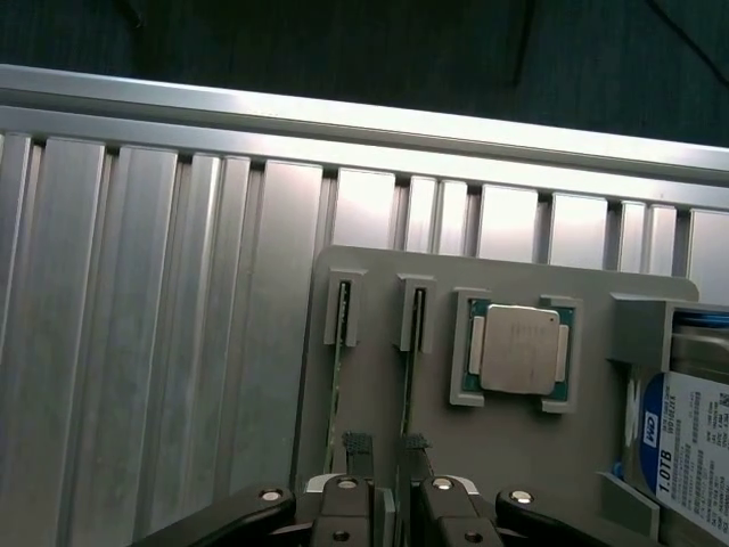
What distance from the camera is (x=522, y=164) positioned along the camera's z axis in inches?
9.80

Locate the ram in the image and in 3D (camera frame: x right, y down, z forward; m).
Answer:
(409, 376), at (0.022, 0.047, 0.217)

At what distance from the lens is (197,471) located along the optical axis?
0.236 m

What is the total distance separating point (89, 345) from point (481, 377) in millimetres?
206

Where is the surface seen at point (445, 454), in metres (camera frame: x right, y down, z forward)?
(0.043, 0.091, 0.232)

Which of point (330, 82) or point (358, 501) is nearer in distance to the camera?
point (358, 501)

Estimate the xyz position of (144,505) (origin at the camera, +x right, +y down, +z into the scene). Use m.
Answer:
(-0.116, 0.120, 0.235)

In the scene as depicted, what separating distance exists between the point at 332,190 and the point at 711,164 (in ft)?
0.709

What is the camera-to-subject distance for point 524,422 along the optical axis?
23.4 centimetres

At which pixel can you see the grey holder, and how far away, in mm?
(513,457), 233 mm

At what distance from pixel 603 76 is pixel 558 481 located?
1.228m

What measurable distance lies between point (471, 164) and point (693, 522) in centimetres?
19.1

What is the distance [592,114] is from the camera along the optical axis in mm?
1143

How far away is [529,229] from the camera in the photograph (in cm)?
24.6

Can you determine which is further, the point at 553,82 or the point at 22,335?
the point at 553,82

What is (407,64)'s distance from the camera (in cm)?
112.2

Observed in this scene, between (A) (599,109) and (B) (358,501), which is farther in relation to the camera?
(A) (599,109)

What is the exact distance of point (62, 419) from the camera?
23.5 cm

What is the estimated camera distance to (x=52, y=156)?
0.240 meters
